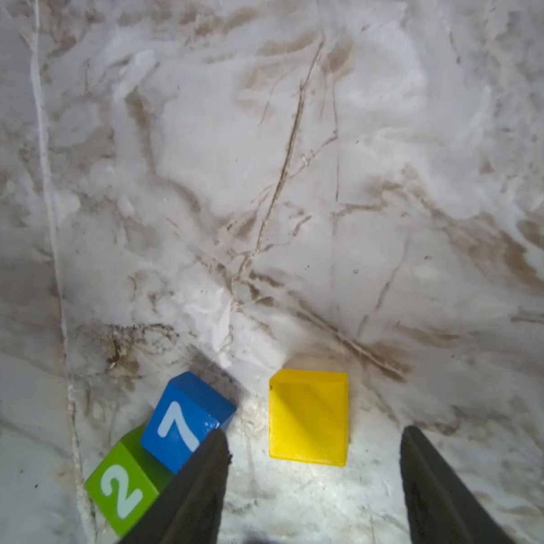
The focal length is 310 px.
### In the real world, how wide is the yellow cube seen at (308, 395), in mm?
31 mm

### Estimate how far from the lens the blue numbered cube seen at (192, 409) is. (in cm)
12.9 cm

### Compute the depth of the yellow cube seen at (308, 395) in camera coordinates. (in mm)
118 mm

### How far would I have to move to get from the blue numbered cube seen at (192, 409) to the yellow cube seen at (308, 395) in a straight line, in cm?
5.1 cm

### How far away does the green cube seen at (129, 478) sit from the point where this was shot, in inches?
5.3 in

